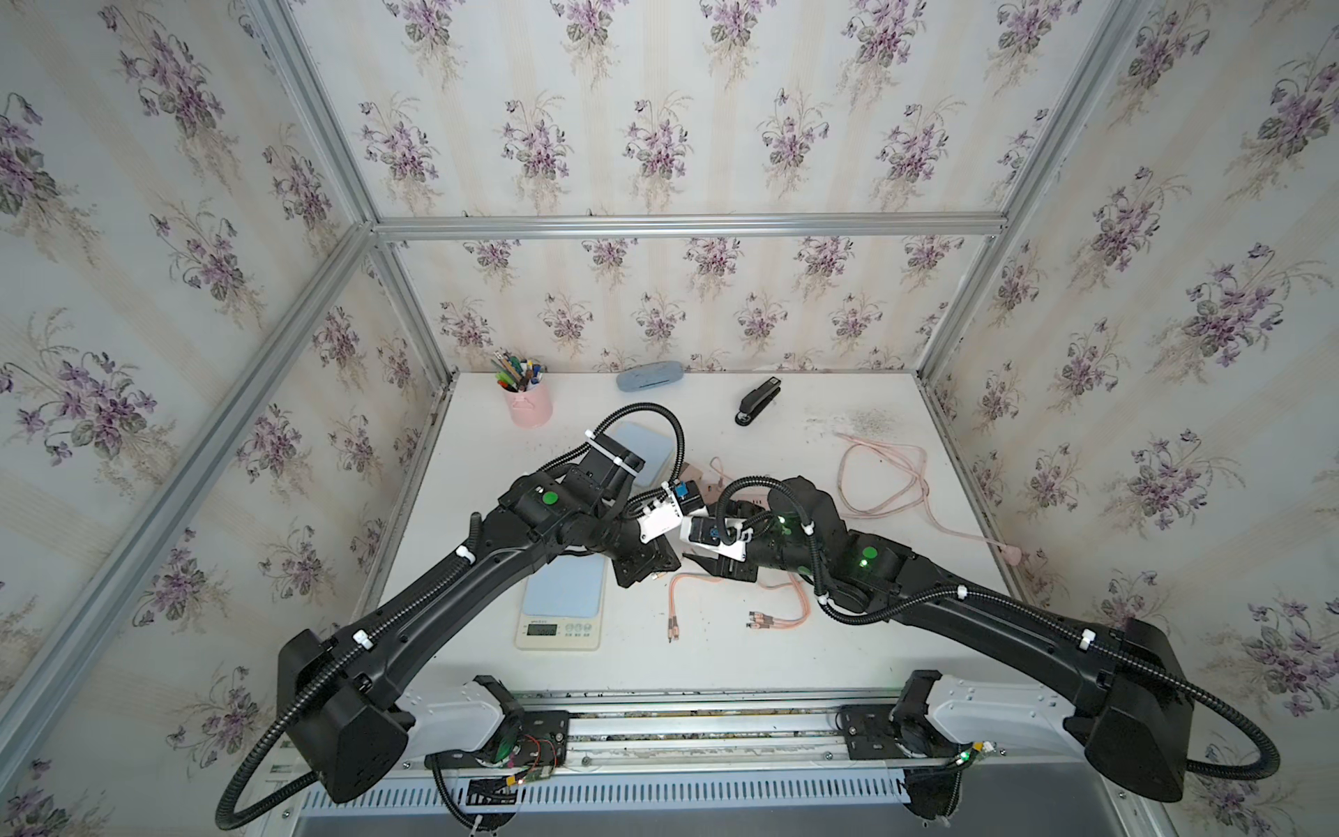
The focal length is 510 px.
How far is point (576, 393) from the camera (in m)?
1.192
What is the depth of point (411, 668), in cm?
42.7
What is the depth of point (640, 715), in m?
0.771
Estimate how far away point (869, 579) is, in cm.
53.8
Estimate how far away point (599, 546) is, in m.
0.599
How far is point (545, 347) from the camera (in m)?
1.188
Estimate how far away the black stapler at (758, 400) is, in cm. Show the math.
True size ≈ 14.9 cm
Endpoints: (734, 421), (781, 379)
Size in pixels = √((781 - 734)² + (421 - 379)²) = 63 px
Distance = focal length · true size / size in pixels = 510 · 14.9 / 63 = 120.6 cm
